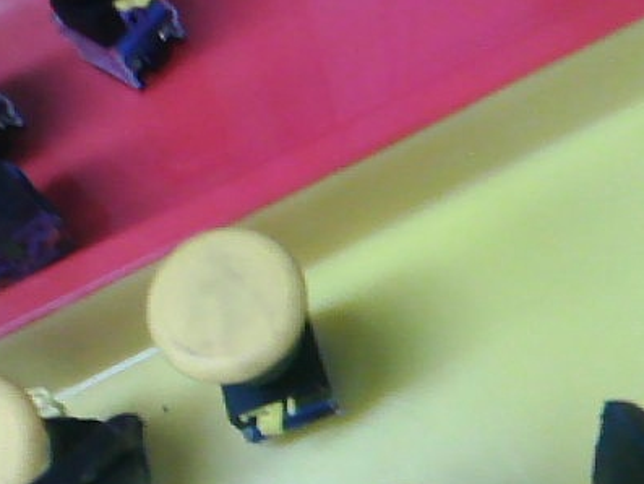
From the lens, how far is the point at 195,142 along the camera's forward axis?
0.300 metres

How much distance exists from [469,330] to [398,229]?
1.70 inches

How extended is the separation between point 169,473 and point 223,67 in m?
0.153

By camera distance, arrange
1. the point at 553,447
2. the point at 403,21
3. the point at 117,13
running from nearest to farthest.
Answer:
1. the point at 553,447
2. the point at 117,13
3. the point at 403,21

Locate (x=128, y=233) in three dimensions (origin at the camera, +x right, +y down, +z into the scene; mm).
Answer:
(-60, -3, 253)

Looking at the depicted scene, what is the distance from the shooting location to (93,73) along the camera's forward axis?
1.054 ft

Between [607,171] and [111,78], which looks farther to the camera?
[111,78]

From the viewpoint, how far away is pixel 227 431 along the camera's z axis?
25.4cm

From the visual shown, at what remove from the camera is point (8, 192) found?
0.256 m

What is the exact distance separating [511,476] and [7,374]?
0.158 m

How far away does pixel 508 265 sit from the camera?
0.858 ft

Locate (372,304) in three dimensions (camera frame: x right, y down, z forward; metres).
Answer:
(0.017, 0.021, 0.263)

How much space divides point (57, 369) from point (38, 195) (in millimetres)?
57

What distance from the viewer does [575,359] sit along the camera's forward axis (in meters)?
0.245

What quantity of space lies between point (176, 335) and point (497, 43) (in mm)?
177

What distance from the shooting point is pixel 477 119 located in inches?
10.15

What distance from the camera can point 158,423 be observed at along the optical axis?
0.259 metres

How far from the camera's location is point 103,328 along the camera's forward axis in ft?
0.849

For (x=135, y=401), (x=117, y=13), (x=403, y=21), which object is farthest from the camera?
(x=403, y=21)

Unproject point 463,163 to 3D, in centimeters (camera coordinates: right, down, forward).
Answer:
(4.8, -2.7, 26.7)

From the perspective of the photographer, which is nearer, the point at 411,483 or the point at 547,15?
the point at 411,483

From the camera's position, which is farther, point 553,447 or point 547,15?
point 547,15
